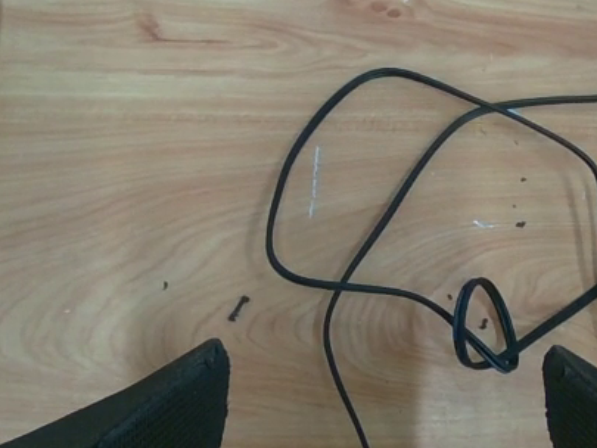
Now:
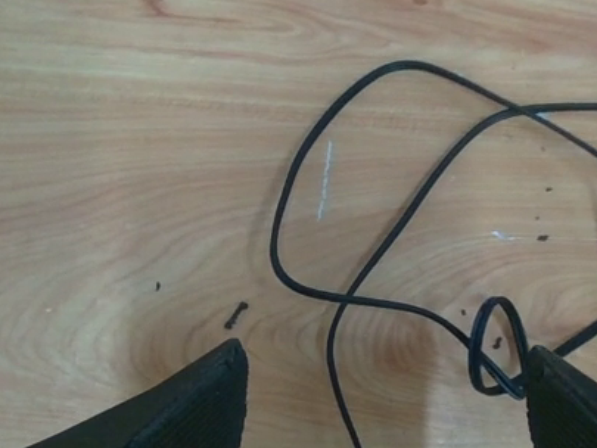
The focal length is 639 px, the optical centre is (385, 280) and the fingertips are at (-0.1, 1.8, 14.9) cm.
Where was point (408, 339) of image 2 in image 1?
[399, 324]
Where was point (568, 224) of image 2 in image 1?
[543, 211]
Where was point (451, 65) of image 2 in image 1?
[426, 70]
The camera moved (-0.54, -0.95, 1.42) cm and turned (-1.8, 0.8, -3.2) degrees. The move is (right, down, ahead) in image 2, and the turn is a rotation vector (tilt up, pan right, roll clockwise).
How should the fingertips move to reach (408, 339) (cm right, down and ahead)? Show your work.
Same point in image 1: (399, 324)
Lens distortion: small
Corrected for the turn = (399, 324) rotated by (1.8, -0.8, 3.2) degrees = (388, 304)
Shift in y = 304 - 339 = -35 px
Pixels from centre = 304 - 280 = 24 px
Depth = (focal length · move down - pixels from centre · move ahead) / shift = (639 · (-0.95) - 24 · 1.42) / (-35) = (-607.05 - 34.08) / (-35) = -641.13 / (-35) = 18.3 cm
Right of the camera = (x - centre x) · depth / focal length = (408 - 385) · 18.3 / 639 = 0.7 cm
Down from the camera = (y - centre y) · depth / focal length = (339 - 280) · 18.3 / 639 = 1.7 cm
From the fingertips = (right, down, depth) - fingertips = (0.7, 1.7, 18.3) - (-0.1, 1.8, 14.9) = (0.8, -0.1, 3.4) cm
Is that point where the fingertips would close? no
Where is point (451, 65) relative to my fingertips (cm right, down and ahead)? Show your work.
Same point in image 1: (426, 70)
Lens distortion: small
Corrected for the turn = (426, 70) rotated by (1.8, -0.8, 3.2) degrees = (430, 50)
Shift in x = 430 - 451 = -21 px
Pixels from centre = 430 - 385 = 45 px
Depth = (focal length · move right - pixels from centre · move ahead) / shift = (639 · (-0.54) - 45 · 1.42) / (-21) = (-345.06 - 63.9) / (-21) = -408.96 / (-21) = 19.5 cm
Right of the camera = (x - centre x) · depth / focal length = (451 - 385) · 19.5 / 639 = 2.0 cm
Down from the camera = (y - centre y) · depth / focal length = (65 - 280) · 19.5 / 639 = -6.6 cm
From the fingertips = (right, down, depth) - fingertips = (2.0, -6.6, 19.5) - (-0.1, 1.8, 14.9) = (2.1, -8.4, 4.6) cm
Is that point where the fingertips would close? no
